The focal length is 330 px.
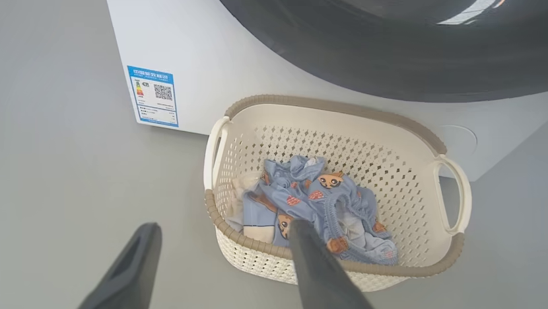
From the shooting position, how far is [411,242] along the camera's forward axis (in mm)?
425

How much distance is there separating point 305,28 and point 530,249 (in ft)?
1.604

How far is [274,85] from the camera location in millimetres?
446

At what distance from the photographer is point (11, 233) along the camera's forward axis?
1.310 feet

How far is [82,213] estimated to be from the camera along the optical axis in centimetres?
43.6

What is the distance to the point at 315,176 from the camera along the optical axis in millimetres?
483

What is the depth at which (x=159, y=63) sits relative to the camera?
0.430 m

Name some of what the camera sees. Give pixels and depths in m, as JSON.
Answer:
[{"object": "blue label", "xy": [154, 94], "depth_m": 0.474}, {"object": "basket", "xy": [339, 108], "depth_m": 0.460}]

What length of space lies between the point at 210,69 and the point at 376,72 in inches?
7.95

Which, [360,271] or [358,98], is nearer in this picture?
[360,271]

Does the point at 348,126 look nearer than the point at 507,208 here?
Yes

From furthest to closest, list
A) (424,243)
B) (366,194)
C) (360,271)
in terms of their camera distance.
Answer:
(366,194)
(424,243)
(360,271)

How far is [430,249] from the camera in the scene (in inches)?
15.09

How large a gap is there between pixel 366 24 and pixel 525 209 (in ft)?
1.509

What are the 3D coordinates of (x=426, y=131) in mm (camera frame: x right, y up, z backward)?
(192, 28, -444)

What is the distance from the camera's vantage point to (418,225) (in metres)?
0.426

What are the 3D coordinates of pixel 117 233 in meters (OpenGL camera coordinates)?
(-0.218, -0.110, -0.429)

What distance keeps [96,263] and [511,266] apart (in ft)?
1.937
